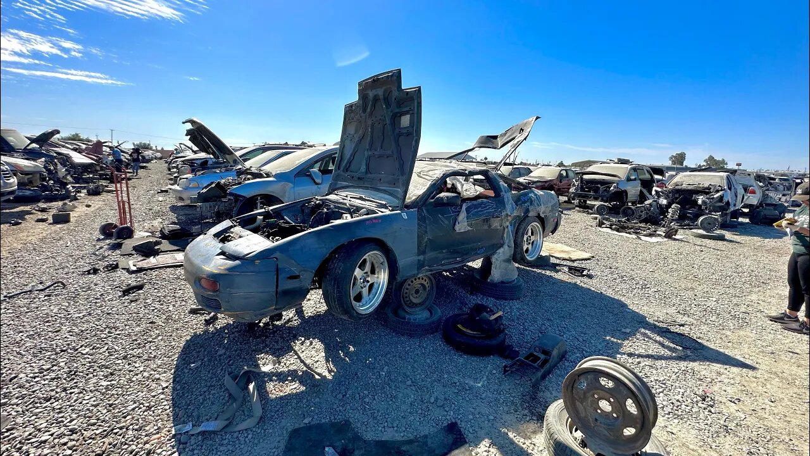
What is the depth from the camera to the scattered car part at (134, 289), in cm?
437.1
